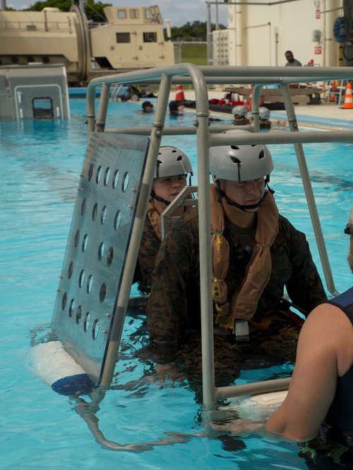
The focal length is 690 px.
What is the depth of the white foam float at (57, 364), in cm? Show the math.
Edges: (38, 344), (80, 394)
Actual span ≈ 33.2 cm
Apparent span = sqrt((80 - 38)^2 + (394 - 344)^2) = 65 px
Depth = focal length * actual span / apparent span = 690 * 33.2 / 65 = 352.4 cm
